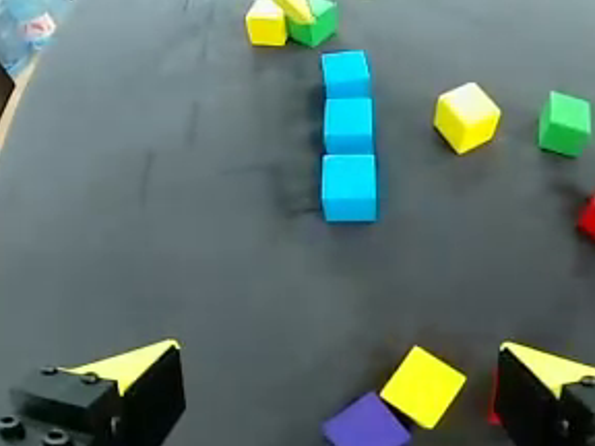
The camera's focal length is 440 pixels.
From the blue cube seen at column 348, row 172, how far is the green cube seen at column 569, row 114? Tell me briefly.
It's about 6.1 inches.
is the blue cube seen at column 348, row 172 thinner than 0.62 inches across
no
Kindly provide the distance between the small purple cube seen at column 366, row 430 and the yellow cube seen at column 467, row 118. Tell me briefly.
Close to 7.5 inches.
